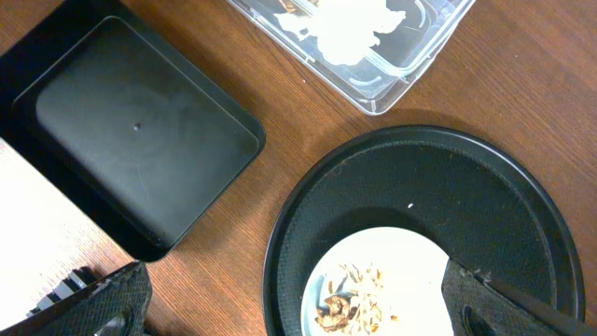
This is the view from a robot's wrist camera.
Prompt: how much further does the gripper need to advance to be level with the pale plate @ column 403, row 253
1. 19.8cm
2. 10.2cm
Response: 1

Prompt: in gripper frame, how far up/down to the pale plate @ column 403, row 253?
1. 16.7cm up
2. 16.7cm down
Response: 2

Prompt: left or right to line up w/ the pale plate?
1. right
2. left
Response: 1

